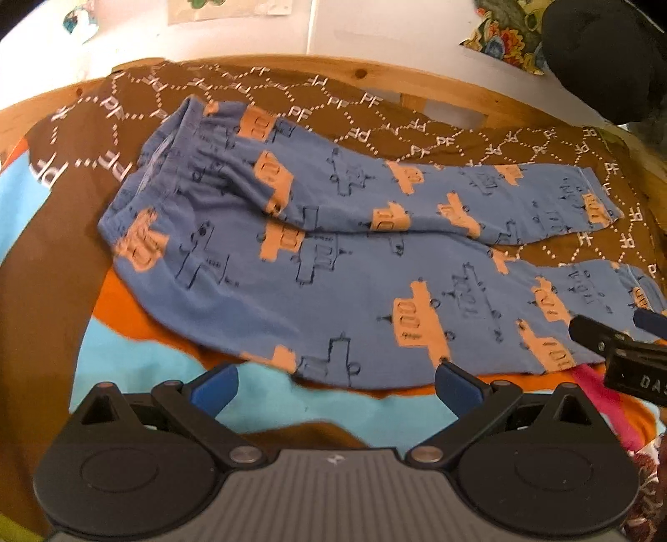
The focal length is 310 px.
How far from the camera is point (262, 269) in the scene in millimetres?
245

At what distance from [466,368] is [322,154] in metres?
0.30

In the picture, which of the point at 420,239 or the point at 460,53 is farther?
the point at 460,53

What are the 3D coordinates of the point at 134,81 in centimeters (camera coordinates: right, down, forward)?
(-23.4, -23.9, 23.9)

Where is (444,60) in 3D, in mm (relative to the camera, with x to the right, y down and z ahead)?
(220, -465, 474)

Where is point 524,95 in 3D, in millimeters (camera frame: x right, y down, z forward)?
(430, -443, 508)

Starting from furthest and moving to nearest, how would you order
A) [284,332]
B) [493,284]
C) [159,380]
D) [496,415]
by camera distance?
[493,284], [284,332], [159,380], [496,415]

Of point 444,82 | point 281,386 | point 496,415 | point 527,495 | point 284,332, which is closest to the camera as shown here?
point 527,495

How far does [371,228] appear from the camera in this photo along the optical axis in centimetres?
30.1

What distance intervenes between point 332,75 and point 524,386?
53.2 centimetres

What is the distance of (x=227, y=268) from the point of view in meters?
0.23

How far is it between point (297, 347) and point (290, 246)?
0.11m

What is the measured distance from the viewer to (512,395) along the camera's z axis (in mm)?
80

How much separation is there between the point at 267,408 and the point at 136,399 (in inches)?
3.30

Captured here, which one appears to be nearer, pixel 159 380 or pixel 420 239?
pixel 159 380

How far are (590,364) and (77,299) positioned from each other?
401 mm

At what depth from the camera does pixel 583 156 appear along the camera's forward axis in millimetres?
395

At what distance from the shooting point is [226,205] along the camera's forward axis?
254 millimetres

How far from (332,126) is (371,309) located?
0.31 metres

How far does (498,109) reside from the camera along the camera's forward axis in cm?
48.3

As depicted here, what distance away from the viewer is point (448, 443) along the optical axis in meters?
0.06

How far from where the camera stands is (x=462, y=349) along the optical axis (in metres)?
0.22

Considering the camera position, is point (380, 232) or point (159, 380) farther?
point (380, 232)
